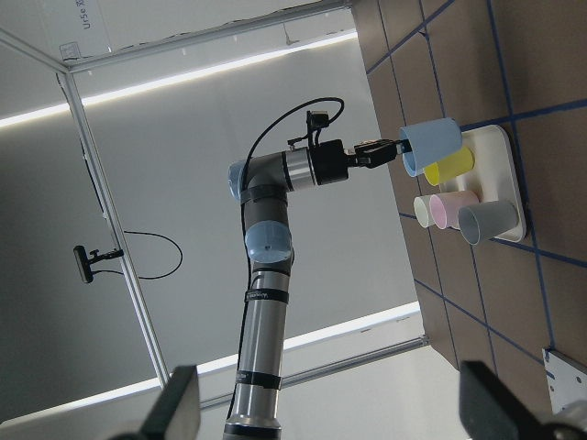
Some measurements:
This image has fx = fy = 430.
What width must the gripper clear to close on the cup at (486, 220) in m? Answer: 0.062 m
